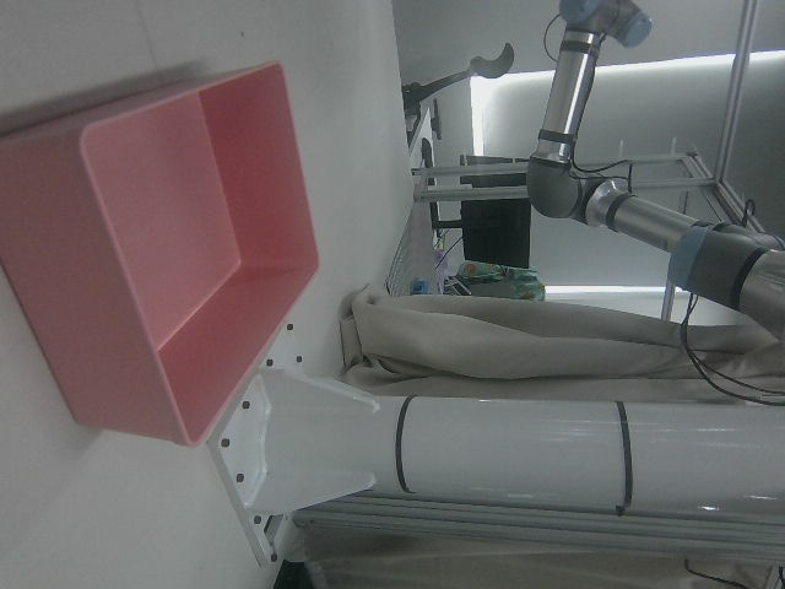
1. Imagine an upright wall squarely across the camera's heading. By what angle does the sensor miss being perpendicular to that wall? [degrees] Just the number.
77
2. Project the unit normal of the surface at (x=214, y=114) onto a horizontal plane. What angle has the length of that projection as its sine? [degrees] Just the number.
89
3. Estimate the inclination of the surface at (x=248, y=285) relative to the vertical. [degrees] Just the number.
2
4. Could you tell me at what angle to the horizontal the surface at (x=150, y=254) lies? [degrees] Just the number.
0
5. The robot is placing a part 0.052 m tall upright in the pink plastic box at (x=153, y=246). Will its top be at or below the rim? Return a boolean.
True
